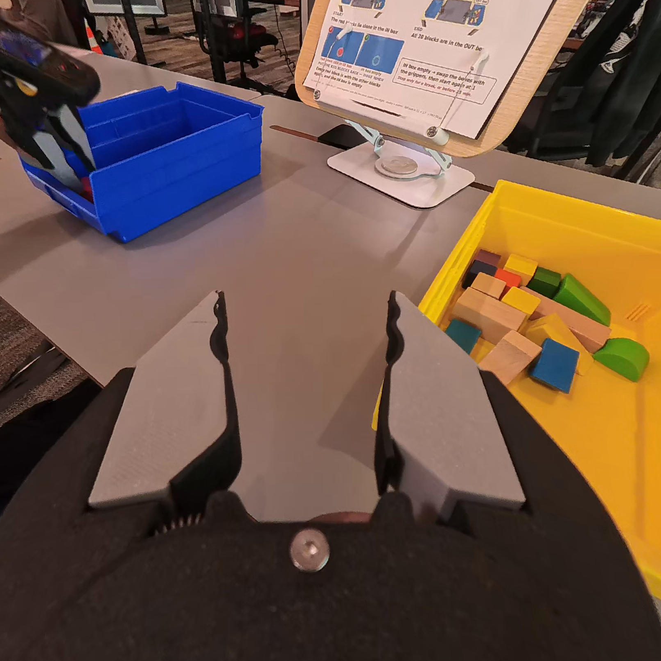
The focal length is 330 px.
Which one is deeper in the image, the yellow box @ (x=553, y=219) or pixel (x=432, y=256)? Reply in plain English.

Of pixel (x=432, y=256) and the yellow box @ (x=553, y=219), the one farther from the camera is pixel (x=432, y=256).

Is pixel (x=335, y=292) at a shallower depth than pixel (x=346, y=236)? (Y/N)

Y

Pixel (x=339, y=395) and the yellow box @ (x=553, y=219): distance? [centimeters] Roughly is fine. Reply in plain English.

As the crow flies, pixel (x=339, y=395) to the yellow box @ (x=553, y=219) is 30 centimetres.

